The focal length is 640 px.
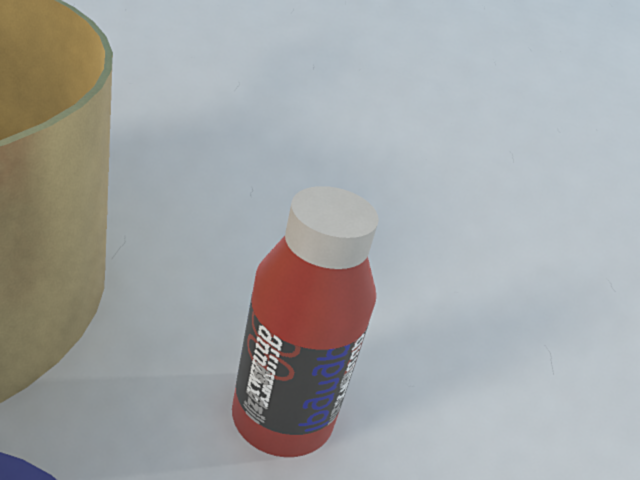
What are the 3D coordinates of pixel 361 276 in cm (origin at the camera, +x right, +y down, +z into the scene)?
(1.4, 1.3, 22.0)

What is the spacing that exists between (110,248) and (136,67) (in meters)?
0.241

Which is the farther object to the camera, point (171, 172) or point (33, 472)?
point (171, 172)

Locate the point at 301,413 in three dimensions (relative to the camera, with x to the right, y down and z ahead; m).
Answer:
(-0.007, 0.066, 0.243)

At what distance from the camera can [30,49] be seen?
0.319 metres

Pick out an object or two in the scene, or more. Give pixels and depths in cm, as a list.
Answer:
- bottle [306,323]: 21.6 cm

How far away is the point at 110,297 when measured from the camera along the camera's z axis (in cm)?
31.2

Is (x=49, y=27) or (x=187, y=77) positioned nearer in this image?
(x=49, y=27)

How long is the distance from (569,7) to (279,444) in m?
0.991

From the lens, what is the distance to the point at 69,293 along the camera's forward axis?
26.2 centimetres

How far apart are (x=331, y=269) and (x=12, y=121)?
22.9 centimetres

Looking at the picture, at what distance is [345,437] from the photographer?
0.273 m

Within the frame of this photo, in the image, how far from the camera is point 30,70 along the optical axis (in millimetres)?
325

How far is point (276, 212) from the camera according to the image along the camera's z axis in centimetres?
39.9

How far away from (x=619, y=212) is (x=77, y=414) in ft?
1.353

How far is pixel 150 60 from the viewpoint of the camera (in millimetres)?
544

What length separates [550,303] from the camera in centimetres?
37.9

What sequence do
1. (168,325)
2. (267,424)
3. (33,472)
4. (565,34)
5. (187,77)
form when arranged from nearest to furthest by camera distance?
1. (33,472)
2. (267,424)
3. (168,325)
4. (187,77)
5. (565,34)
